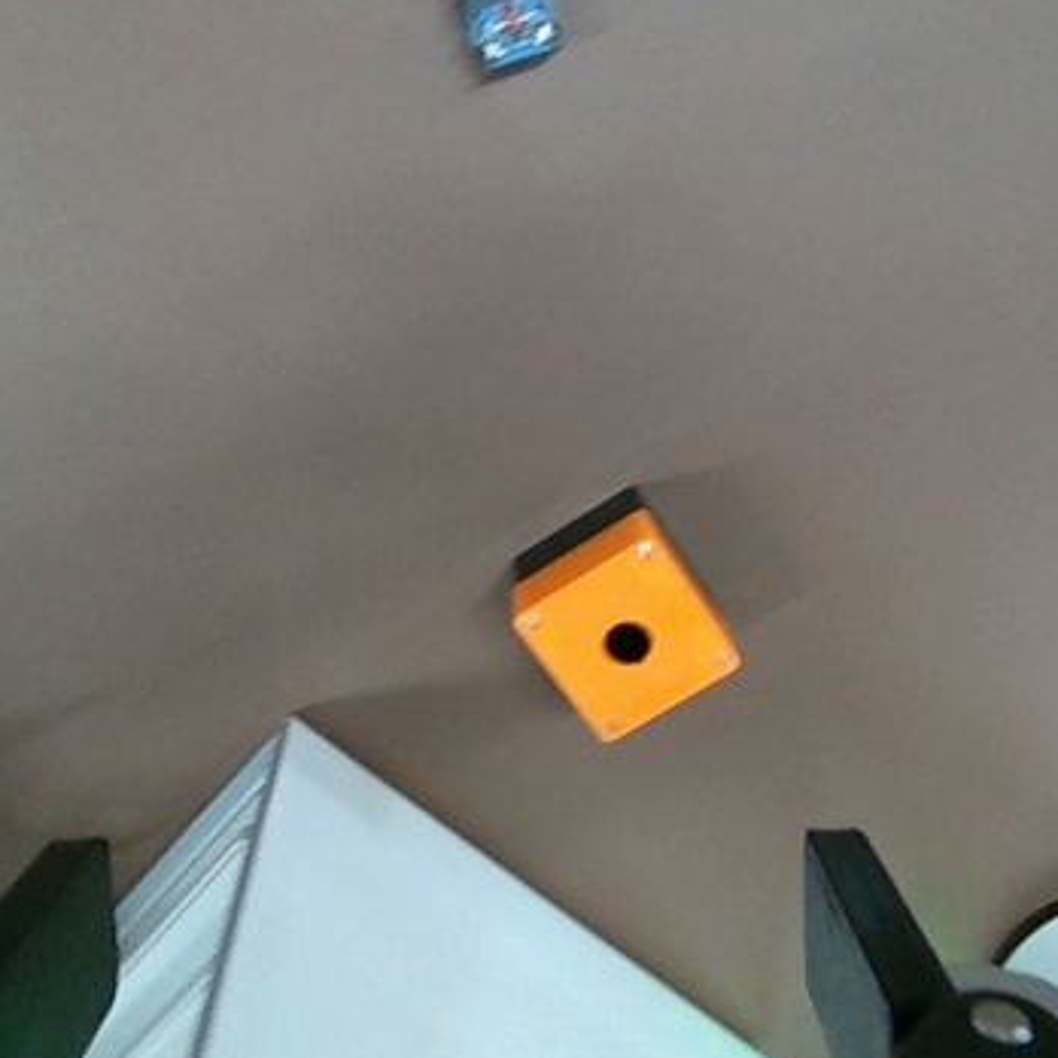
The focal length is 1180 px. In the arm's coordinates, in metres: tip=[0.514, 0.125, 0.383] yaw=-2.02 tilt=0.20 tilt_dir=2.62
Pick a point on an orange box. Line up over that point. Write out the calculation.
Orange box: at (621, 621)
Spot straight below the gripper: (514, 292)
Error right in the picture ≈ 0.045 m
Error up in the picture ≈ -0.133 m
Picture right, in the arm's axes = (cos(yaw), sin(yaw)) = (cos(-2.02), sin(-2.02)) = (-0.434, -0.901)
Picture up, in the arm's axes = (-sin(yaw), cos(yaw)) = (0.901, -0.434)
Move = error right · picture right + error up · picture up = 0.045 · (-0.434, -0.901) + (-0.133) · (0.901, -0.434) = (-0.139, 0.017) m
Goal = tip + move = (0.514, 0.125) + (-0.139, 0.017) = (0.375, 0.142) m
Distance to move = √((-0.139)² + 0.017²) = 0.140 m
Lined up already (within 0.02 m)? 0.140 ≥ 0.02, so no
